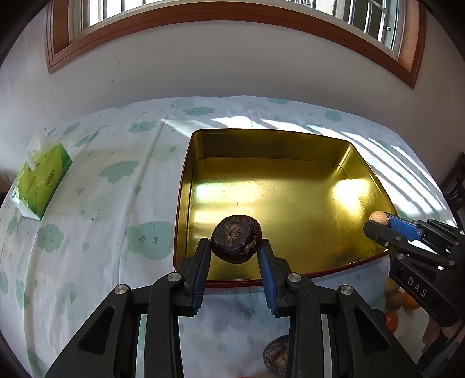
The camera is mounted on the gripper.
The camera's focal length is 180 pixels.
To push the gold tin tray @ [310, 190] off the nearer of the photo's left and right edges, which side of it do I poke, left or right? Left
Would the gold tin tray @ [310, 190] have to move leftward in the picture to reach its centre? Yes
